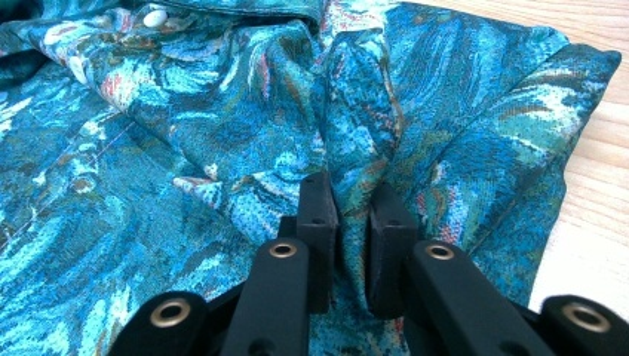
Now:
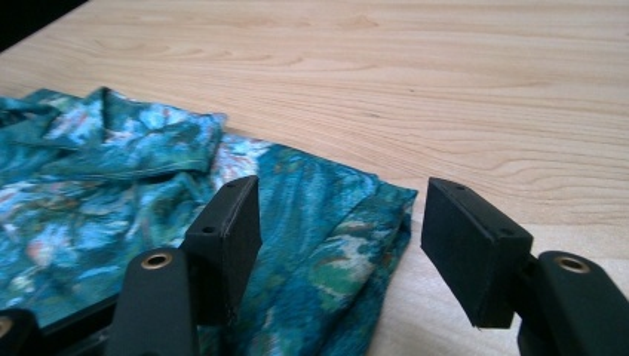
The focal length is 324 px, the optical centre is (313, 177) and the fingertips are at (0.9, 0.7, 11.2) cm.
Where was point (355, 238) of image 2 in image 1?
[558, 87]
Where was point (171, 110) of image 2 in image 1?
out of view
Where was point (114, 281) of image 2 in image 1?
[219, 127]
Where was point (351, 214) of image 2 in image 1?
[548, 62]
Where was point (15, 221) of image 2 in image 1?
[84, 52]
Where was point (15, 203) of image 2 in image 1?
[80, 35]
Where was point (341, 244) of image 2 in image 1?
[538, 93]
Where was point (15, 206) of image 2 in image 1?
[81, 38]
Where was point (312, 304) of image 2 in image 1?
[503, 156]
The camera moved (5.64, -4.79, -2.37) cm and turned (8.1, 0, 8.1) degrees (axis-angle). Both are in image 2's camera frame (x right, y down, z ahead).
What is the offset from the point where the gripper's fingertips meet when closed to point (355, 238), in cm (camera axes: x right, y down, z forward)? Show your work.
Same point in image 1: (558, 87)
Lens distortion: small
With the camera's turn undone = (558, 87) rotated by (-8.1, 0, -8.1) degrees = (538, 103)
Shift in x = 538 − 355 = 183 px
Pixels from centre = 538 − 313 = 225 px
Depth = (focal length × move right − pixels from centre × move ahead) / shift = (324 × 5.64 − 225 × (-2.37)) / 183 = (1827.36 − (-533.25)) / 183 = 2360.61 / 183 = 12.9 cm
Right of the camera = (x − centre x) × depth / focal length = (355 − 313) × 12.9 / 324 = 1.7 cm
Down from the camera = (y − centre y) × depth / focal length = (238 − 177) × 12.9 / 324 = 2.4 cm
From the fingertips = (right, down, depth) − fingertips = (1.7, 2.4, 12.9) − (0.9, 0.7, 11.2) = (0.8, 1.7, 1.7) cm
Between the fingers? no
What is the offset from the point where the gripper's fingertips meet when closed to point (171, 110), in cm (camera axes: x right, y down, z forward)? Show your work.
Same point in image 1: out of view, so can't triangulate
Depth by eye ≈ 23.5 cm
Right of the camera = (x − centre x) × depth / focal length = (171 − 313) × 23.5 / 324 = -10.3 cm
Down from the camera = (y − centre y) × depth / focal length = (110 − 177) × 23.5 / 324 = -4.9 cm
From the fingertips = (right, down, depth) − fingertips = (-10.3, -4.9, 23.5) − (0.9, 0.7, 11.2) = (-11.2, -5.6, 12.3) cm
Between the fingers? no
